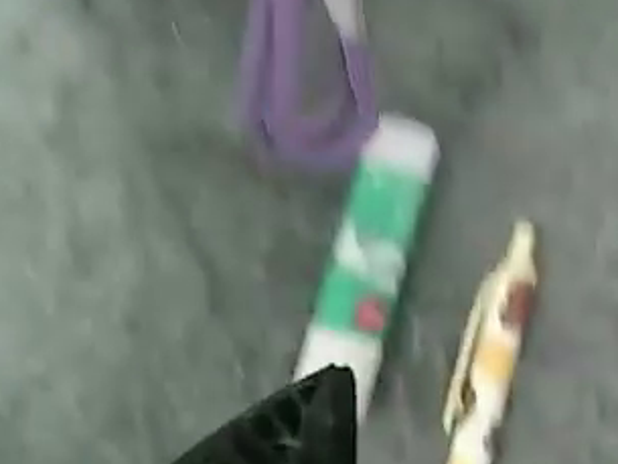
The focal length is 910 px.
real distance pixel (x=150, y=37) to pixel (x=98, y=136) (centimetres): 4
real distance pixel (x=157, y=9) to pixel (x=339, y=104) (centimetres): 7
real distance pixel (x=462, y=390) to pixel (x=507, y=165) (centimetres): 7
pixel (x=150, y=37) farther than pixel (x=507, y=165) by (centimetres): 4
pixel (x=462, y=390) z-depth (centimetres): 24
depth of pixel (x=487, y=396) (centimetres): 24
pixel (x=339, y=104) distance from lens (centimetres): 28
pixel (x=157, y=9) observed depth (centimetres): 31
